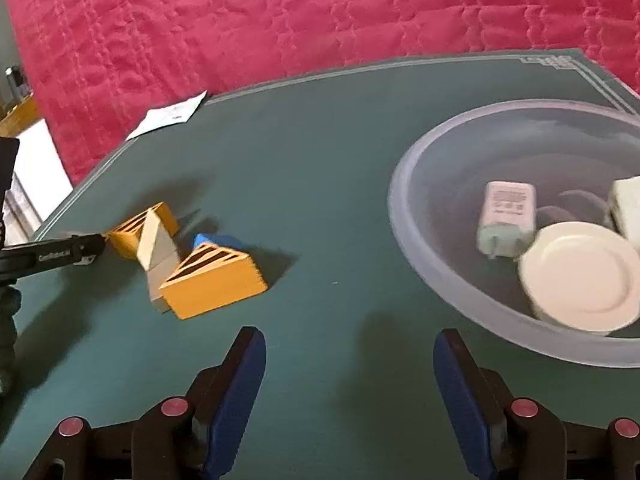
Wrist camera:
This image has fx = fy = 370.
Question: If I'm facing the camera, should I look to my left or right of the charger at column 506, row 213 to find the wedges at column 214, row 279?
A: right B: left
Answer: A

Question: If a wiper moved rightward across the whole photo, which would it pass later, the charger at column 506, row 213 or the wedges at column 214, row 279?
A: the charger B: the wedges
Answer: A

